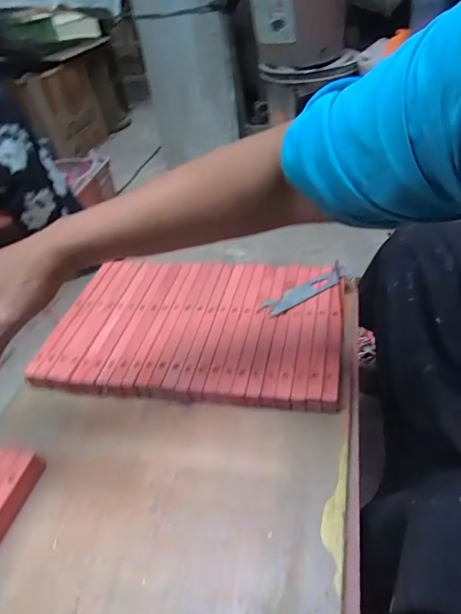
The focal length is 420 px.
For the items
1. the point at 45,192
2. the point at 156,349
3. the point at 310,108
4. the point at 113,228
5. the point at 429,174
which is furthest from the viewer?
the point at 45,192

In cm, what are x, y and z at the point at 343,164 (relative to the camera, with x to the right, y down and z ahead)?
(7.3, -9.2, 26.0)

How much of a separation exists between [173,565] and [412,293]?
1.284 feet

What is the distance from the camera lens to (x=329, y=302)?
52.8 centimetres

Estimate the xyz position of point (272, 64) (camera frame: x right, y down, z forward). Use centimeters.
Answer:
(12.7, -71.4, 120.3)

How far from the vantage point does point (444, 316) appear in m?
0.467

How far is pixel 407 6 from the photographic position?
1.344 metres

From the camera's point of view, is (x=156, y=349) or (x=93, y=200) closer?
(x=156, y=349)

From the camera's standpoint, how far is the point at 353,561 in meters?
0.347

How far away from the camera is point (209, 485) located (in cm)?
41.1

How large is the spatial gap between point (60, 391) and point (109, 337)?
0.084 metres

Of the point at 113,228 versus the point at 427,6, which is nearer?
the point at 113,228

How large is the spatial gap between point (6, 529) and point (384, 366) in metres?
0.438

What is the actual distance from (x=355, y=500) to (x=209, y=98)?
1.394 m

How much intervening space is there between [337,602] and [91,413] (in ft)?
1.041

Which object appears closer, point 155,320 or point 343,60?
point 155,320

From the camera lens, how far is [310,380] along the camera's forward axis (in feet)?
1.453

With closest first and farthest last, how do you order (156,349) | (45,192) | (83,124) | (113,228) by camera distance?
(113,228), (156,349), (45,192), (83,124)

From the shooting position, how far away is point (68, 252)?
1.075 ft

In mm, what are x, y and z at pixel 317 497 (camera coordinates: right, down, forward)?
(81, 175, 385)

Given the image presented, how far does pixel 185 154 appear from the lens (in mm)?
1537

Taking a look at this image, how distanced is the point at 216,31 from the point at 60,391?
1341 millimetres

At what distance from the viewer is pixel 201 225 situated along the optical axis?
0.340 meters
